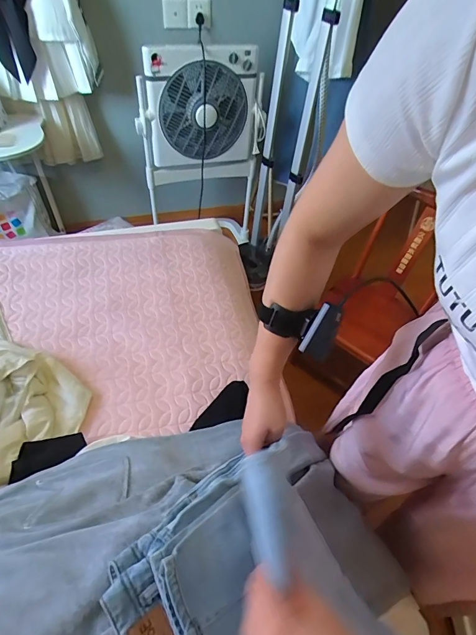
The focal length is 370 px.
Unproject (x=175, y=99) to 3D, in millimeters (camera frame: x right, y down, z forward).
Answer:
(-199, -697, 1171)

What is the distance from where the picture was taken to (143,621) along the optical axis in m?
0.376

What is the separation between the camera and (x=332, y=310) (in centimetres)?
43.9

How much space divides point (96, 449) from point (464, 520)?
57.6 centimetres

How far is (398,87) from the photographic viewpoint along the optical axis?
22.2 centimetres

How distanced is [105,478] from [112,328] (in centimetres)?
41.0

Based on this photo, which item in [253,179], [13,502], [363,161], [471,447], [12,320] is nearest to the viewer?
[363,161]

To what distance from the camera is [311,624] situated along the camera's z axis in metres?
0.259

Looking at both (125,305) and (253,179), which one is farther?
(253,179)

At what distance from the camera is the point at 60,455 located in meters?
0.684

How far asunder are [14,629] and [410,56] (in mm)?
606

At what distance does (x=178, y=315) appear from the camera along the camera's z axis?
3.038ft

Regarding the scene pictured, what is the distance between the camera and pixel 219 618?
0.394 meters

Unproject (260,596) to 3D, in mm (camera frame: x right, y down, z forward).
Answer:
(17, 212, 278)

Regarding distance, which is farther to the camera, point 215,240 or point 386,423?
point 215,240

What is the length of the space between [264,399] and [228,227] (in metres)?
1.394

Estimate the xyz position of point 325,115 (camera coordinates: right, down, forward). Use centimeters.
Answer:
(26.2, -60.1, 109.3)

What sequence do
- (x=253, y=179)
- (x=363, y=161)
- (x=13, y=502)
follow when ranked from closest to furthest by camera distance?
(x=363, y=161) → (x=13, y=502) → (x=253, y=179)

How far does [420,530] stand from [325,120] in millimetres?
1071

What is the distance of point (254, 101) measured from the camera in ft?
4.035

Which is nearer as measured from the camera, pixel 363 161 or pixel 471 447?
pixel 363 161

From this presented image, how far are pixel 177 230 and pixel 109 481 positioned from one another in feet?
2.506

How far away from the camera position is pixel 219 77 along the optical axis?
1.149 metres
